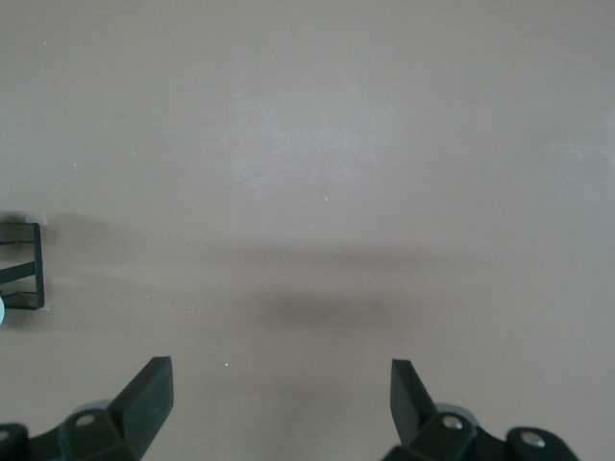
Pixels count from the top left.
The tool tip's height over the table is 39 cm.
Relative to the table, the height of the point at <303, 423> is 0 cm.
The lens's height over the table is 54 cm.
